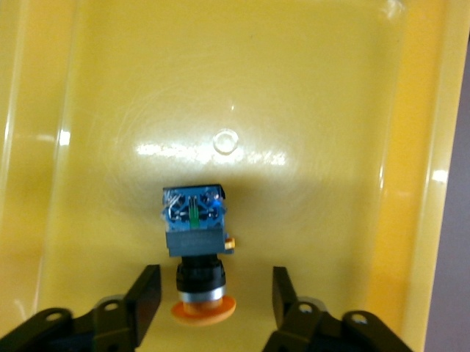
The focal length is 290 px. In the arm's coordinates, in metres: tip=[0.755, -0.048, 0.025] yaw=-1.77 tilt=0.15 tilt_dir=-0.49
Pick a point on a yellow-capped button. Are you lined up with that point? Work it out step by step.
Yellow-capped button: pixel (195, 235)
Spot straight below the gripper: (218, 280)
Gap right in the picture ≈ -0.012 m
Gap up in the picture ≈ 0.026 m
Picture right, in the arm's axes = (cos(yaw), sin(yaw)) = (cos(-1.77), sin(-1.77)) = (-0.198, -0.980)
Picture up, in the arm's axes = (-sin(yaw), cos(yaw)) = (0.980, -0.198)
Move = gap right × picture right + gap up × picture up = -0.012 × (-0.198, -0.980) + 0.026 × (0.980, -0.198) = (0.028, 0.007) m
Target = tip + move = (0.755, -0.048) + (0.028, 0.007) = (0.783, -0.041) m
Length of the move = √(0.028² + 0.007²) = 0.029 m
Lined up (within 0.02 m)? 0.029 ≥ 0.02, so no
